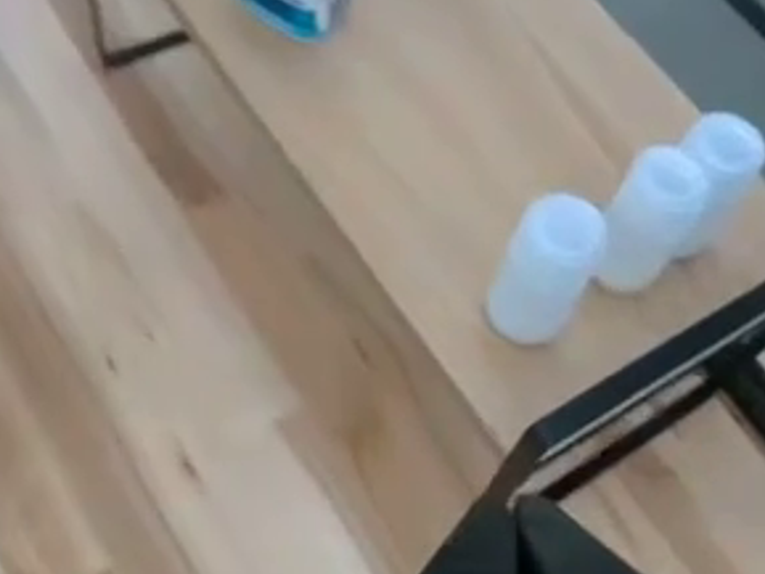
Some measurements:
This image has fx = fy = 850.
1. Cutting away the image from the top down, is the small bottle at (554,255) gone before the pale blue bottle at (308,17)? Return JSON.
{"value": "no"}
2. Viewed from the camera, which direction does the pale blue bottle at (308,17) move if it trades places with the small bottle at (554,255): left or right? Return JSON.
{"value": "right"}
